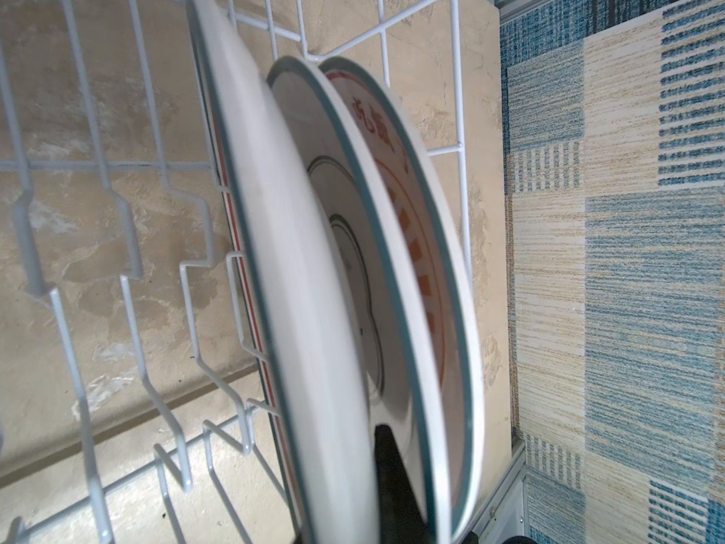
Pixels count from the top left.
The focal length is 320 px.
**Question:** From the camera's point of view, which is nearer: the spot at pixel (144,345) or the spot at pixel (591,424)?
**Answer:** the spot at pixel (144,345)

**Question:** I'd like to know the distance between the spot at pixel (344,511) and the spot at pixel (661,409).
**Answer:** around 0.620 meters

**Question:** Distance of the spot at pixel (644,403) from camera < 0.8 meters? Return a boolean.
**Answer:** true

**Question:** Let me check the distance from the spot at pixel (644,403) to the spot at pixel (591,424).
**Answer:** around 0.089 meters

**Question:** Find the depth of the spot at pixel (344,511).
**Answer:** around 0.057 meters

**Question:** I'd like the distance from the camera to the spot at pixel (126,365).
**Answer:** around 0.182 meters

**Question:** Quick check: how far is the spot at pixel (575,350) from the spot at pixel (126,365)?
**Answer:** around 0.611 meters

